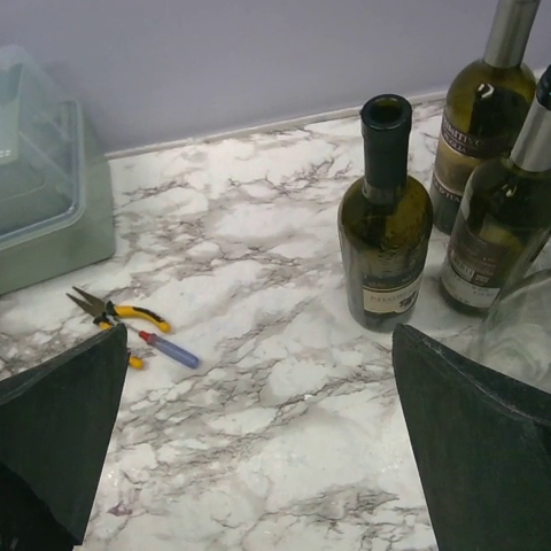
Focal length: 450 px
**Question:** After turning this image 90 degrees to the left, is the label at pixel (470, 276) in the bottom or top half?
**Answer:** top

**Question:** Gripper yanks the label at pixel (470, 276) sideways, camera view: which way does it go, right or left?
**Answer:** left

